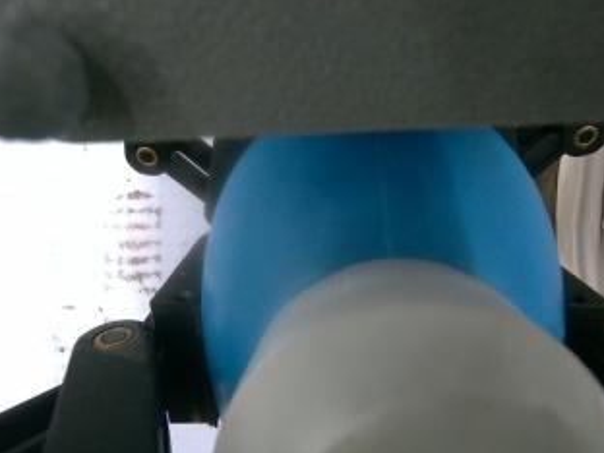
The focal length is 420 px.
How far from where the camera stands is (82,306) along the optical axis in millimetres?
299

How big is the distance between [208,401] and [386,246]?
0.170 ft

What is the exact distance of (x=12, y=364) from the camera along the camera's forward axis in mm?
305

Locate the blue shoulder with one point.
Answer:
(382, 219)

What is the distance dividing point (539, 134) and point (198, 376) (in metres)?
0.095

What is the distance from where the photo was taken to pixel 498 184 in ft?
0.257

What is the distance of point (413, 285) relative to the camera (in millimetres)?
64

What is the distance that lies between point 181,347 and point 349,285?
43 millimetres

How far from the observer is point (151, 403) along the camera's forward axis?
0.224ft

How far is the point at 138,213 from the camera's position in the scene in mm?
291

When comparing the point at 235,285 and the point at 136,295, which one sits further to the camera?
the point at 136,295

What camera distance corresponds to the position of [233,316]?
0.269 feet

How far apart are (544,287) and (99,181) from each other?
28.2cm

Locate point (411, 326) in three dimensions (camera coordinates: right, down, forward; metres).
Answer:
(0.015, 0.014, 0.058)

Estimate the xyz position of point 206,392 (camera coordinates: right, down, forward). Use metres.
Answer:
(-0.021, 0.036, 0.091)

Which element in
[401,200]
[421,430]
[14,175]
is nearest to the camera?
[421,430]

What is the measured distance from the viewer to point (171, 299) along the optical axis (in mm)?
90

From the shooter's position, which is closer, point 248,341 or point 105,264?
point 248,341
